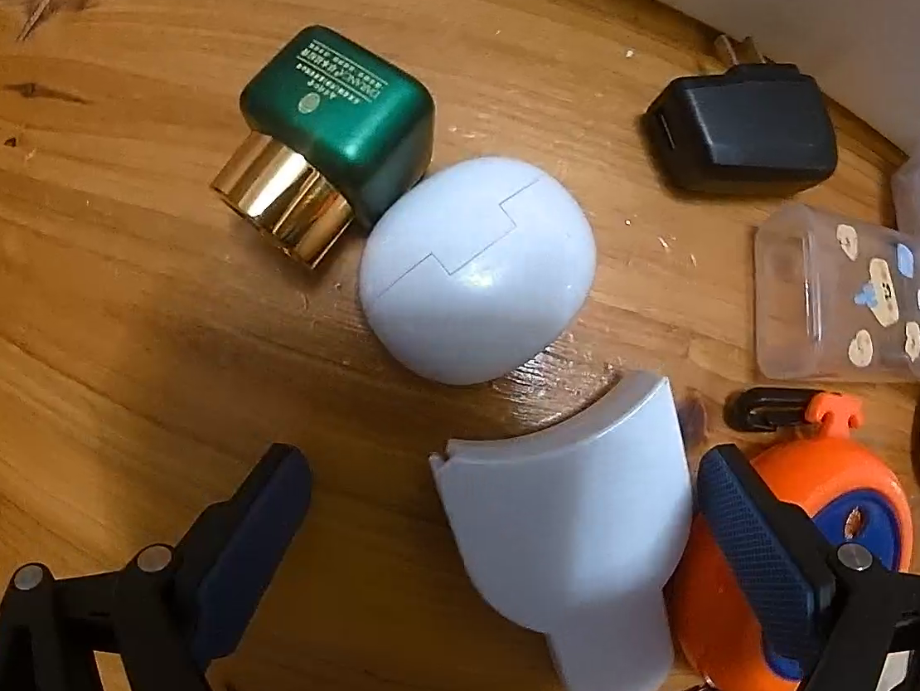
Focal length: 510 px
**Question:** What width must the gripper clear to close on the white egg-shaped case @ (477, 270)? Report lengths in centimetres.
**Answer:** 5.2

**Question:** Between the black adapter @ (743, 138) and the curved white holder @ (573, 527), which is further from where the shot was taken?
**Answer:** black adapter

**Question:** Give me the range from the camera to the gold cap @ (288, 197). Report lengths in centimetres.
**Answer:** 9.1

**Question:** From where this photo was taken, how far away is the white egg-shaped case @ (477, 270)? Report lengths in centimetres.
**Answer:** 10.3

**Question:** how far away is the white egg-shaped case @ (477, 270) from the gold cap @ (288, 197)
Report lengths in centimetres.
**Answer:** 4.1

